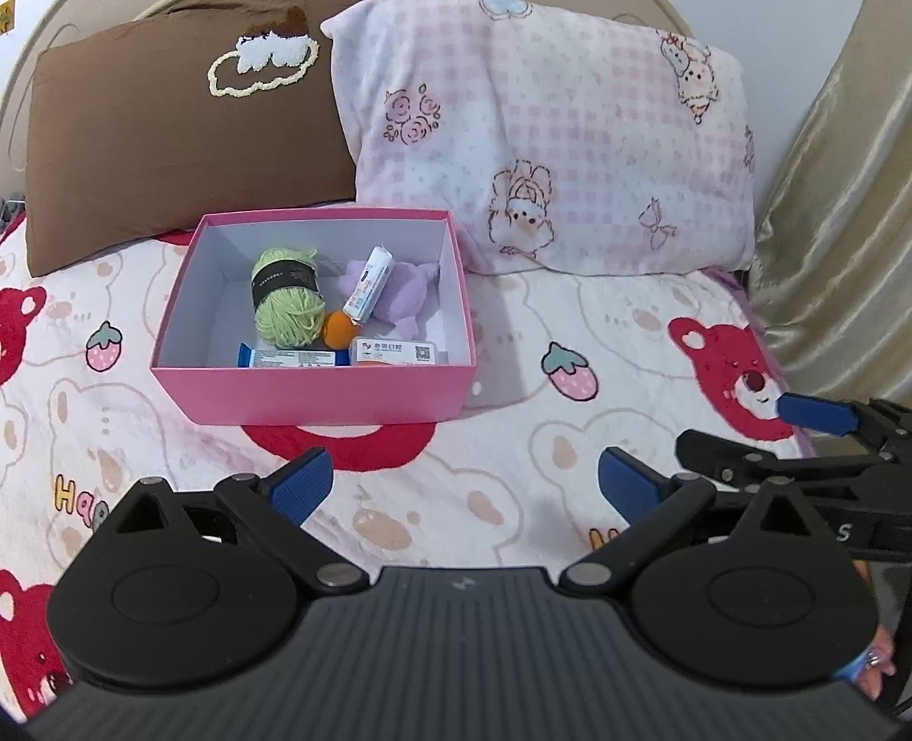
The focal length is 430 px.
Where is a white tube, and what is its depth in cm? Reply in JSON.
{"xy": [371, 283], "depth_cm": 43.7}
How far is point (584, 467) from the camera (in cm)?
42.8
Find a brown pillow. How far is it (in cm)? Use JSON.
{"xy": [171, 131], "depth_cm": 41.1}
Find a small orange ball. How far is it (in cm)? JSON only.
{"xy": [338, 329], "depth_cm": 43.7}
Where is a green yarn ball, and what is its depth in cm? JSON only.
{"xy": [285, 300], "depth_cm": 40.4}
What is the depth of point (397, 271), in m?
0.49
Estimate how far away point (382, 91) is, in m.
0.44
